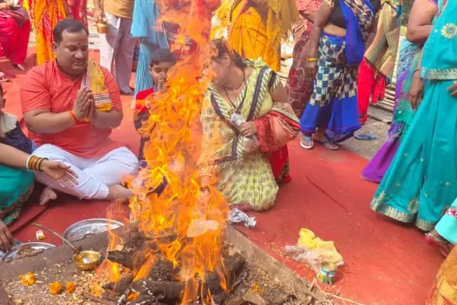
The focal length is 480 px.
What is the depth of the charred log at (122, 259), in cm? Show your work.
Edge pixels: (106, 256), (134, 261)
Physical size ≈ 18.0 cm
Size in pixels = √((134 - 106)² + (261 - 256)²) = 28 px
Depth = focal length · physical size / size in pixels = 480 · 18.0 / 28 = 308.6 cm
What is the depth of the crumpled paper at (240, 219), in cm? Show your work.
Edge pixels: (228, 214), (256, 222)
Physical size ≈ 25.1 cm
Size in pixels = √((256 - 228)² + (222 - 214)²) = 29 px
Depth = focal length · physical size / size in pixels = 480 · 25.1 / 29 = 415.4 cm
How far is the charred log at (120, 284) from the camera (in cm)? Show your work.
Edge pixels: (103, 289), (133, 277)
Physical size ≈ 19.5 cm
Size in pixels = √((133 - 103)² + (289 - 277)²) = 32 px
Depth = focal length · physical size / size in pixels = 480 · 19.5 / 32 = 292.5 cm
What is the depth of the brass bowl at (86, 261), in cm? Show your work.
Edge pixels: (73, 258), (102, 258)
Physical size ≈ 18.9 cm
Size in pixels = 102 - 73 = 29 px
Depth = focal length · physical size / size in pixels = 480 · 18.9 / 29 = 312.8 cm
